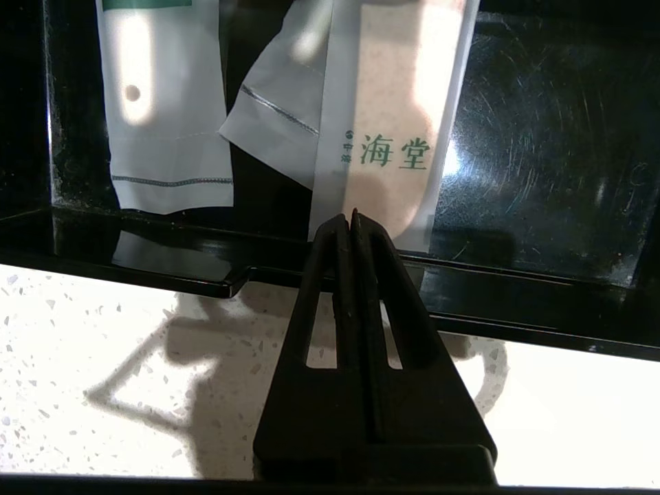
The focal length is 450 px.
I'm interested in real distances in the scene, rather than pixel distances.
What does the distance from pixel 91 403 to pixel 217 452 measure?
58mm

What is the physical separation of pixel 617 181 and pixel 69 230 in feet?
0.579

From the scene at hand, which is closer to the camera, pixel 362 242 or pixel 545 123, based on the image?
pixel 362 242

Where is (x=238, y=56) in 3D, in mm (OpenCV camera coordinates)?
(-28, -57, 134)

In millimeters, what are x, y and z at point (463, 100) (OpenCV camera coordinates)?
(42, -46, 142)

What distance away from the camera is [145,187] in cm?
15.1

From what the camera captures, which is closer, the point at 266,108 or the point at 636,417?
the point at 266,108

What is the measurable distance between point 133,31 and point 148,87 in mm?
16

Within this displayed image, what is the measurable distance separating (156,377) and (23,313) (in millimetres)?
60

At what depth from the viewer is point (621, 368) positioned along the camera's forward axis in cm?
16.7

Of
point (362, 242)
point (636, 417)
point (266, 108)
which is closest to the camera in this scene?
point (362, 242)

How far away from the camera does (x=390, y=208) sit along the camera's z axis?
0.133 m

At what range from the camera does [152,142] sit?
0.145m

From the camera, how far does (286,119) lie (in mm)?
133

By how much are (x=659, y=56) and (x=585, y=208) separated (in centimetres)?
4.7

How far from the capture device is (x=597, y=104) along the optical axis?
139 millimetres

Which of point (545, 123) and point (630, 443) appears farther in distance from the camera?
point (630, 443)

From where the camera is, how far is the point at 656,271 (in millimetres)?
149

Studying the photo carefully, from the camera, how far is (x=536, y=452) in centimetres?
17.7

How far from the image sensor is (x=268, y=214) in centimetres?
15.1

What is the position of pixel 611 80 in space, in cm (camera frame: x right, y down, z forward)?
(8.4, -5.0, 13.7)

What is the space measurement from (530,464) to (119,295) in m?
0.176

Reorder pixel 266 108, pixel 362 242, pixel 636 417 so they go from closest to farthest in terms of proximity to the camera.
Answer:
pixel 362 242 < pixel 266 108 < pixel 636 417
